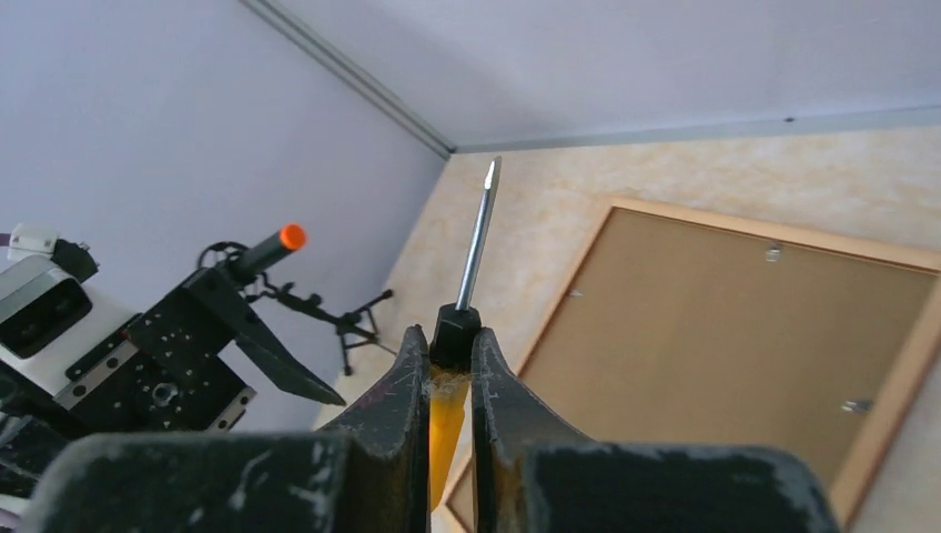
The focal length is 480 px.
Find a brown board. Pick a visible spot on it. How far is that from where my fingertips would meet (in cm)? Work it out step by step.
Where the fingertips would meet: pixel (458, 336), depth ≈ 14.9 cm
Brown board: pixel (714, 343), depth ≈ 43.3 cm
Ahead = object depth - fingertip depth = 43.3 - 14.9 = 28.4 cm
Right of the fingertips ≈ 22.5 cm
Down from the fingertips ≈ 4.6 cm
Straight-line distance = sqrt(ahead^2 + right^2 + down^2) = sqrt(28.4^2 + 22.5^2 + 4.6^2) = 36.5 cm
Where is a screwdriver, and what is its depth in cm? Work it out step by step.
Pixel: (458, 317)
Edges: (436, 327), (476, 335)
Apparent size = sqrt((476 - 436)^2 + (335 - 327)^2) = 41 px
Real size ≈ 1.1 cm
Depth = focal length * real size / apparent size = 480 * 1.1 / 41 = 12.9 cm
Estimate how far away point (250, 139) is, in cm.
80.3
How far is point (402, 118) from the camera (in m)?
0.938
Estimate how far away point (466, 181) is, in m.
0.882
